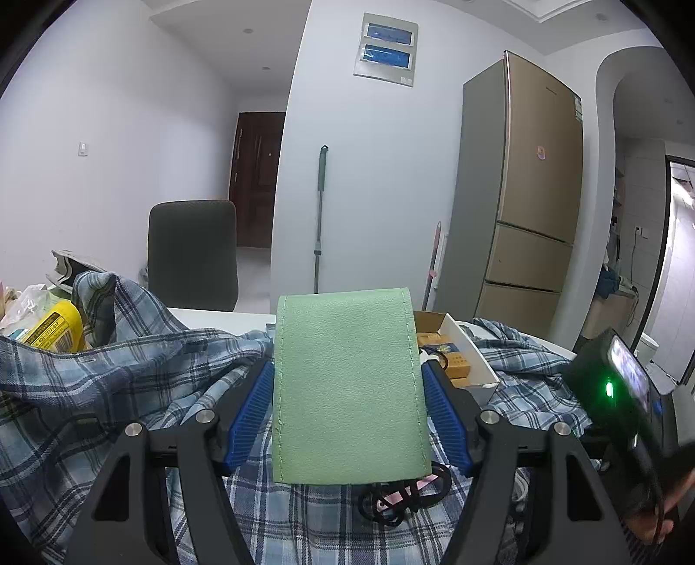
How far into the scene is the spot at pixel (449, 108), counting from the camera?
A) 2.36 meters
B) 1.16 meters
B) 1.16 meters
How far is the spot at pixel (448, 359) to the spot at pixel (285, 272)?
A) 0.31 meters
B) 1.21 meters
C) 2.42 meters
D) 0.61 meters
B) 1.21 meters
Report the depth value at the spot at pixel (285, 272).
A) 0.96 meters
B) 1.44 meters
B) 1.44 meters
What is the distance between the camera and the spot at pixel (273, 143)?
A) 5.24 meters
B) 2.16 meters
C) 3.36 meters
C) 3.36 meters
How far into the scene is the spot at pixel (431, 307), counting from the camera?
A) 1.57 meters
B) 5.08 meters
C) 2.82 meters
A) 1.57 meters
Checking: how far is the spot at pixel (448, 359) from my camera right now?
A) 0.16 meters
B) 0.35 meters
B) 0.35 meters
Distance of the spot at pixel (202, 270) from the lens?
A) 9.42 meters
B) 4.36 meters
C) 2.02 meters
D) 0.93 meters
D) 0.93 meters
